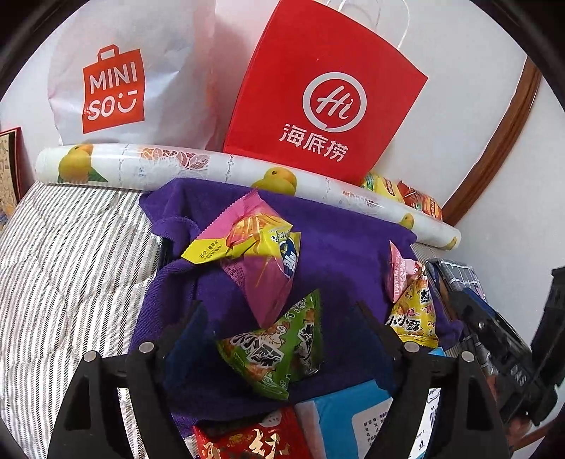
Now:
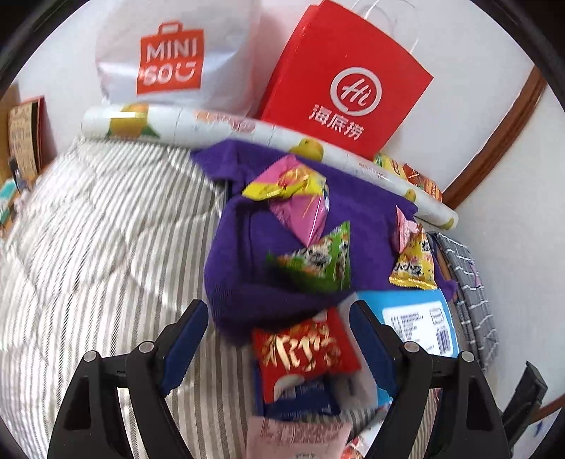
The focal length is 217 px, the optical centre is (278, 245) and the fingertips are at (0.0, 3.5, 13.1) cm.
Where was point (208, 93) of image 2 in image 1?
[154, 124]
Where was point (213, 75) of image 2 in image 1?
[156, 102]
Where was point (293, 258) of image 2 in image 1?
[237, 349]
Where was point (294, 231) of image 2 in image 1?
[248, 300]
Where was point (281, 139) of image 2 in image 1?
[242, 173]
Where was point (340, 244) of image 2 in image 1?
[300, 330]
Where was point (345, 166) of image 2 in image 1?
[326, 197]
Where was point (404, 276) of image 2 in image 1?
[398, 332]
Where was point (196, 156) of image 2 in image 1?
[146, 201]
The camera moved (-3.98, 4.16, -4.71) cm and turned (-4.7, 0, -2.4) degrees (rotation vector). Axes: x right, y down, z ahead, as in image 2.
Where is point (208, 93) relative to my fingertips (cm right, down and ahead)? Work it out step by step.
In image 1: (154, 124)
Lens distortion: too large to triangulate
Depth ≈ 21.7 cm
Right of the camera ≈ -9.0 cm
Down from the camera ≈ -19.3 cm
From the fingertips = (right, down, depth) - fingertips = (-9.0, -19.3, 21.7) - (0.0, 3.5, 13.1) = (-9.0, -22.8, 8.6) cm
Between the fingers? no
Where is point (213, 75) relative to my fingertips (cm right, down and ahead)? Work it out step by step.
In image 1: (156, 102)
Lens distortion: too large to triangulate
Depth ≈ 19.8 cm
Right of the camera ≈ -8.1 cm
Down from the camera ≈ -21.0 cm
From the fingertips = (right, down, depth) - fingertips = (-8.1, -21.0, 19.8) - (0.0, 3.5, 13.1) = (-8.1, -24.5, 6.7) cm
Between the fingers? no
